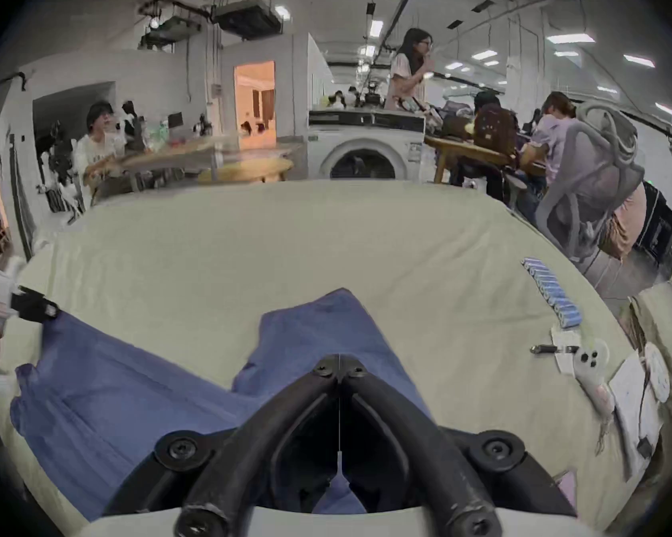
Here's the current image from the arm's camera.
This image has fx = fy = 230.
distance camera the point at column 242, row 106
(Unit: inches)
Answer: 175.9in.
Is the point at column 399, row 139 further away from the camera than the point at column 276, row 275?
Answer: Yes.
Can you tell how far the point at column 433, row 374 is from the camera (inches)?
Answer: 9.1in.
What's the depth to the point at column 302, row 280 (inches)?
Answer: 14.0in.
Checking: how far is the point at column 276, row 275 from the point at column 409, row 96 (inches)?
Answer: 55.0in.
